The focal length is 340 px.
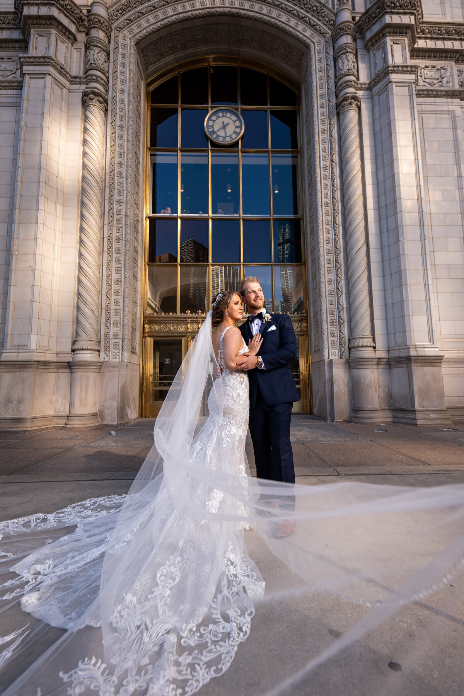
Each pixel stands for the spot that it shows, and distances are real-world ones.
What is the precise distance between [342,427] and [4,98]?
1251cm

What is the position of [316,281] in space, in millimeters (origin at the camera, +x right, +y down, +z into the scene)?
(2468, -1949, 9977)

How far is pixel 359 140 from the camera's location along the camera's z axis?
384 inches

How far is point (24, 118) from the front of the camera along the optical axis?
29.1 ft

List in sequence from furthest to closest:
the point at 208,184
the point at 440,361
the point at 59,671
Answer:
the point at 208,184 > the point at 440,361 > the point at 59,671

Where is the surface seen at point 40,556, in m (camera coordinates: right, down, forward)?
(-1.28, 1.39, 2.29)

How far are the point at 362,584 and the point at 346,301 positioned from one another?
27.3 ft

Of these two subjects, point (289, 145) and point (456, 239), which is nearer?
point (456, 239)

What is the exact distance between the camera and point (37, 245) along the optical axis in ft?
27.9

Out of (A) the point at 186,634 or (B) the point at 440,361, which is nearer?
(A) the point at 186,634

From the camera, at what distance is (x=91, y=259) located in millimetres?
8938

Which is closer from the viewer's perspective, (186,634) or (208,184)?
(186,634)

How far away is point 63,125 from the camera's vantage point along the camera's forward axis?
9.27 meters

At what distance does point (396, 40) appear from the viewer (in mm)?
9414

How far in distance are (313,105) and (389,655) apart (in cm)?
1217

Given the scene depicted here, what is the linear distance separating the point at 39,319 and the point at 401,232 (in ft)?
31.0

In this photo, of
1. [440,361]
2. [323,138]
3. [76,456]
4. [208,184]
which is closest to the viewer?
[76,456]

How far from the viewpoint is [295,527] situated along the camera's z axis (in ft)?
7.13

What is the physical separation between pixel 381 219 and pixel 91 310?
8177 millimetres

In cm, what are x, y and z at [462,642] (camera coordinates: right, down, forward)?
(104, 133, 154)

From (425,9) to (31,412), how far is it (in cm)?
1571

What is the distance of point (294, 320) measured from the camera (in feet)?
35.9

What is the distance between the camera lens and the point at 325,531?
96.2 inches
